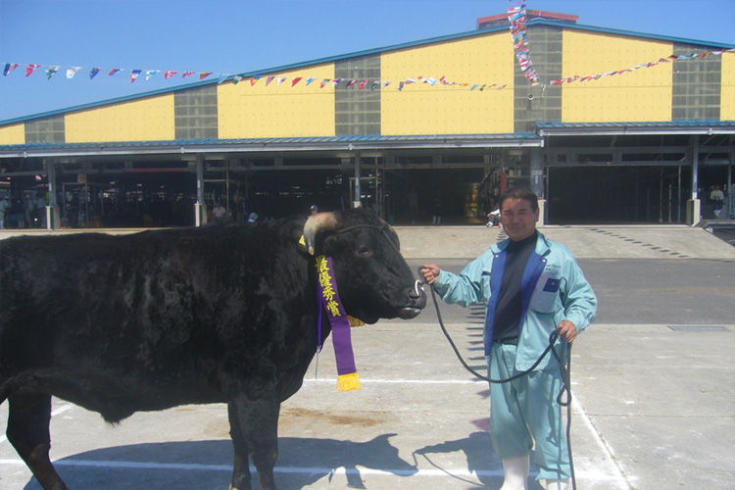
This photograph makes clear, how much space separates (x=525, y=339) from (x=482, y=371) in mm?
3093

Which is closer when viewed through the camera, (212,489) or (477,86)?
(212,489)

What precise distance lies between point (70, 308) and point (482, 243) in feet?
64.1

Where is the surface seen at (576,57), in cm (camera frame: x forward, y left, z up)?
(2622, -904, 810)

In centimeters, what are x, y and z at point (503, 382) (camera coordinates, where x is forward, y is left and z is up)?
(337, -75, -76)

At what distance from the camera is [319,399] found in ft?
18.0

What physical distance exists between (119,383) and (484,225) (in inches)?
946

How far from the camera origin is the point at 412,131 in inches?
1059

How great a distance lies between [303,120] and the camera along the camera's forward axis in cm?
2728

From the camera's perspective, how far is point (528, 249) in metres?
3.43

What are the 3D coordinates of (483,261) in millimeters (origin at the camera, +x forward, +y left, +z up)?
(3637, -696, -97)

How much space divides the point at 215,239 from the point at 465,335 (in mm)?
5449

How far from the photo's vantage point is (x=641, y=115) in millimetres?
26078

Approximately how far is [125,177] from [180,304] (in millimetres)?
29783

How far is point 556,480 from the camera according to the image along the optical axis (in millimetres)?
3293

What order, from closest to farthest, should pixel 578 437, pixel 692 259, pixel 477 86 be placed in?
1. pixel 578 437
2. pixel 692 259
3. pixel 477 86

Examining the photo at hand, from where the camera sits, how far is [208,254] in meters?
3.24

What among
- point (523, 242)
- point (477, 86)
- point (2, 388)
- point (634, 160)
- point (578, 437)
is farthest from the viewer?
point (634, 160)

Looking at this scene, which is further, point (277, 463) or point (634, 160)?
point (634, 160)

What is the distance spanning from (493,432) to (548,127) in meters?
22.8

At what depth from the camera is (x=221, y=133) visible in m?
27.7

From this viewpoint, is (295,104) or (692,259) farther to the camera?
(295,104)

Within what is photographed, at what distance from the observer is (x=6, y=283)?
285 centimetres
